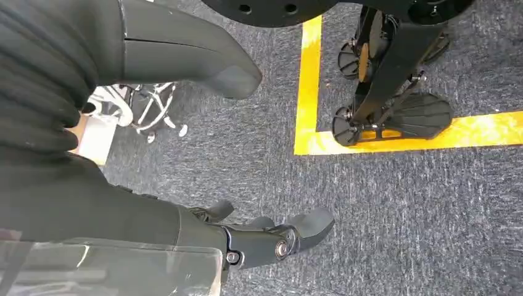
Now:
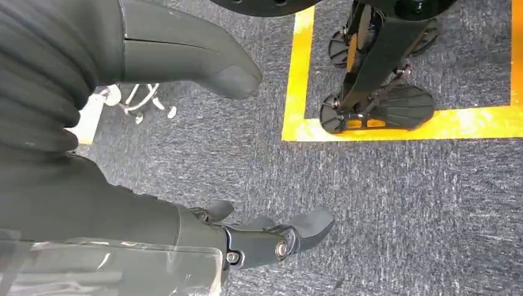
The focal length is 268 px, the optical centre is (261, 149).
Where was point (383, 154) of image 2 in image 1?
[400, 165]
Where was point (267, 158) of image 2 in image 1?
[279, 173]
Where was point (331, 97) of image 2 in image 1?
[343, 109]
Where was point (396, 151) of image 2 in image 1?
[414, 161]
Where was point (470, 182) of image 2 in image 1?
[498, 192]
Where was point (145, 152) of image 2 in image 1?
[157, 171]
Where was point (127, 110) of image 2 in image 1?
[139, 130]
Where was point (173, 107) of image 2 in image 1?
[184, 125]
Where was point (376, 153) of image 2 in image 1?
[393, 165]
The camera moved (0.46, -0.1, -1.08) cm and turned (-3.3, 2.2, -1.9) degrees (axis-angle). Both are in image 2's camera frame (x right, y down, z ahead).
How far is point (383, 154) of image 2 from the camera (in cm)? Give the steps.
In image 1: (400, 165)
Lens distortion: small
With the camera's turn undone = (400, 165) rotated by (3.3, -2.2, 1.9) degrees = (387, 154)
Shift in x = 387 - 383 = 4 px, too small to triangulate
Estimated depth ~ 58.9 cm
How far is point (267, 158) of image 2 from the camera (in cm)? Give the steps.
In image 1: (279, 173)
Lens distortion: small
With the camera's turn undone = (279, 173) rotated by (3.3, -2.2, 1.9) degrees = (268, 158)
Shift in x = 268 - 267 = 1 px, too small to triangulate
Estimated depth ~ 75.1 cm
